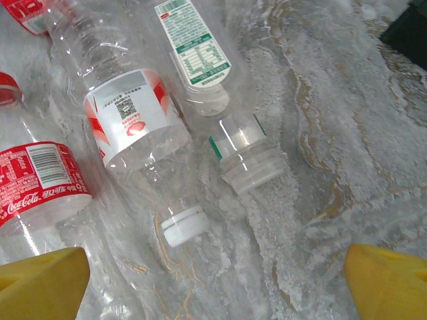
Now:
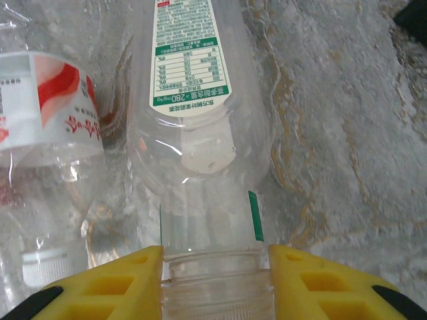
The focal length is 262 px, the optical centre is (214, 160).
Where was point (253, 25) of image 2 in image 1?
[275, 49]
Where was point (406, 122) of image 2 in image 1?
[401, 111]
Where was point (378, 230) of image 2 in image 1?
[393, 195]
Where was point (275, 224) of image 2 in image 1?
[310, 197]
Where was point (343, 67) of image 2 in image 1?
[347, 74]
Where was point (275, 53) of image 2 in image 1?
[294, 67]
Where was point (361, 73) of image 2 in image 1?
[361, 78]
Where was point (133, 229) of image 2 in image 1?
hidden
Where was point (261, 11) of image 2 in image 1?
[279, 38]
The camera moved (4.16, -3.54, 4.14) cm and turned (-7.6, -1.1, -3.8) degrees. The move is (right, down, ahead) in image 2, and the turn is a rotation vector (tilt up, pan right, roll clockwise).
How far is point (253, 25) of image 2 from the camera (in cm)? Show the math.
Match in image 1: (275, 49)
Lens distortion: small
Without the rotation = (275, 49) rotated by (7.6, 1.1, 3.8) degrees = (294, 10)
Disparity in x = 294 - 253 = 41 px
Pixels from centre = 294 - 214 = 80 px
Depth = (focal length · move right - pixels from centre · move ahead) / disparity = (262 · 4.16 - 80 · 4.14) / 41 = (1089.92 - 331.2) / 41 = 758.72 / 41 = 18.5 cm
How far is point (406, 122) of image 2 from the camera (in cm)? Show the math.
Match in image 1: (401, 111)
Lens distortion: small
Without the rotation = (401, 111) rotated by (7.6, 1.1, 3.8) degrees = (419, 86)
Disparity in y = 86 - 122 = -36 px
Pixels from centre = 86 - 160 = -74 px
Depth = (focal length · move down - pixels from centre · move ahead) / disparity = (262 · (-3.54) - (-74) · 4.14) / (-36) = (-927.48 - (-306.36)) / (-36) = -621.12 / (-36) = 17.3 cm
